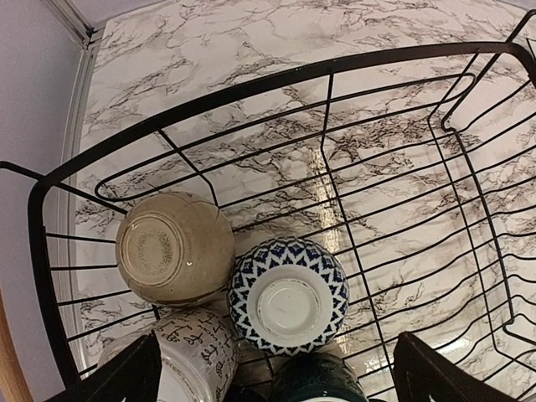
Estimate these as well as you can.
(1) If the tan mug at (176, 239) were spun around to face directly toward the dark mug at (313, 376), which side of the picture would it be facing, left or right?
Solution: right
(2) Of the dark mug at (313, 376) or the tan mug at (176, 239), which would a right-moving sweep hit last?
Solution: the dark mug
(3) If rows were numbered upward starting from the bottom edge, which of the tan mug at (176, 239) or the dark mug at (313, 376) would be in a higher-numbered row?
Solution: the tan mug
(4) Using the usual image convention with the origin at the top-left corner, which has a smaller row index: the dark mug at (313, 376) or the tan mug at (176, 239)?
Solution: the tan mug
